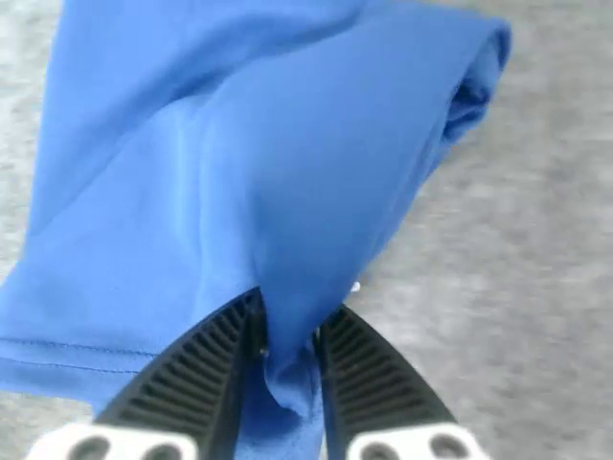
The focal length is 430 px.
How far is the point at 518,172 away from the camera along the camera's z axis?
0.552ft

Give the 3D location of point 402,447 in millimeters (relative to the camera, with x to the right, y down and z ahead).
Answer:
(15, 36, 72)

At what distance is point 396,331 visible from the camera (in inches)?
7.50

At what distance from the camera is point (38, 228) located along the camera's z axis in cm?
16.8

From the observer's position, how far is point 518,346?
0.190m

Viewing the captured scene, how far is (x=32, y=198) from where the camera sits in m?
0.166

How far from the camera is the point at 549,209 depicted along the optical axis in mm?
172

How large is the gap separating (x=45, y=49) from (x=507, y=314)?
0.215m

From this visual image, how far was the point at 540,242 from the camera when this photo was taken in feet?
0.576

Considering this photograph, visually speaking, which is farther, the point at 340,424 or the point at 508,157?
the point at 508,157

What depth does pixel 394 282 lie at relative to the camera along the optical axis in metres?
0.184

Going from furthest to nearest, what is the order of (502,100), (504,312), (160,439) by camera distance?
(504,312) > (502,100) > (160,439)

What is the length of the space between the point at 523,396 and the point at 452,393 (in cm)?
3.1

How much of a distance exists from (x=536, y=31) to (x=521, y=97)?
0.075 ft

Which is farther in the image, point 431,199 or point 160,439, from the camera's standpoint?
point 431,199

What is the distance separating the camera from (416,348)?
0.632ft

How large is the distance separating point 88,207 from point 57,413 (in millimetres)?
119

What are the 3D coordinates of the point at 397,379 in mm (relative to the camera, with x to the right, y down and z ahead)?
(18, 32, 94)

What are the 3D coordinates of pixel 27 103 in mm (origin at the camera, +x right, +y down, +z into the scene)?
(-115, -51, 173)

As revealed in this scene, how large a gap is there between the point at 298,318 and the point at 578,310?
0.423ft

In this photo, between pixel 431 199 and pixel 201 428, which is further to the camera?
pixel 431 199

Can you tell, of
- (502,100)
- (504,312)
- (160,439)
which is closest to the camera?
(160,439)
